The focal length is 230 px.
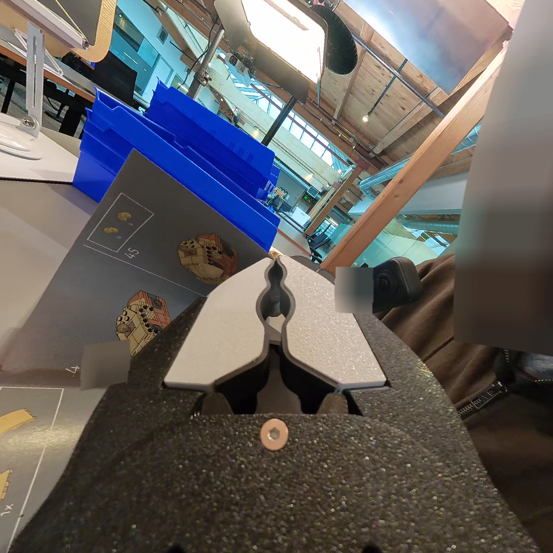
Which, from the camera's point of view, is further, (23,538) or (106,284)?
(106,284)

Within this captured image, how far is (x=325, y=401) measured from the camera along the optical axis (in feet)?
0.193

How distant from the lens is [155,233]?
0.135m

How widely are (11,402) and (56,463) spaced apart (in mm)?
30

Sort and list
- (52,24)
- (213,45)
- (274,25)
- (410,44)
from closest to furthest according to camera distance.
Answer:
(52,24), (274,25), (213,45), (410,44)

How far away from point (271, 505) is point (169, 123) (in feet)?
2.033

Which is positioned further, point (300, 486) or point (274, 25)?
point (274, 25)

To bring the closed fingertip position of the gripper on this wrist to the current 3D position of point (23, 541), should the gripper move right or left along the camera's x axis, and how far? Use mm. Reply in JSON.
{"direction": "left", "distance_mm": 43}

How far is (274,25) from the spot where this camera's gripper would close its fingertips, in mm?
840

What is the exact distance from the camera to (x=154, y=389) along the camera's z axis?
0.062 meters

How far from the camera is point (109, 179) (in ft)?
1.043

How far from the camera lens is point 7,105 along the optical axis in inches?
72.09

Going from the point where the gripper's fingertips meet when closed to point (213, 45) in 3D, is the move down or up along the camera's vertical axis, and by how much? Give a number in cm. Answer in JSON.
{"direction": "up", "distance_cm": 67.1}

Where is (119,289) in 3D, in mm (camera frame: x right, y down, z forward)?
(-106, 9, 157)

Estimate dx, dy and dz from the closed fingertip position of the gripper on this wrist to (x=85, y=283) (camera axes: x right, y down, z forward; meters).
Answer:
(-0.123, 0.014, 0.007)

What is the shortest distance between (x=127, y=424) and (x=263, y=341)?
0.040m

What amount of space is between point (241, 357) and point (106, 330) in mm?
142

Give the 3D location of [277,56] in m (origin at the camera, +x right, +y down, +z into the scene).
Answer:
(0.003, -0.723, 0.763)

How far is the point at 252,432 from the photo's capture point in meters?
0.050

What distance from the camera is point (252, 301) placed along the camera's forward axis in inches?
3.65

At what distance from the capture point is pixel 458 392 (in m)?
0.262

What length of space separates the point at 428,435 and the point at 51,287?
0.662ft

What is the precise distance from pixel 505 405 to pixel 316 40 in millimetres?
817

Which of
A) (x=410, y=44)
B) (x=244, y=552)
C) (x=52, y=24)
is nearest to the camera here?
(x=244, y=552)

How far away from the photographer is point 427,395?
6.1 centimetres

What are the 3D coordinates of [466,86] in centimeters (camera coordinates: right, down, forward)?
(223.6, -223.9, 273.5)

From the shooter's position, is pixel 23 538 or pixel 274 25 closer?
pixel 23 538
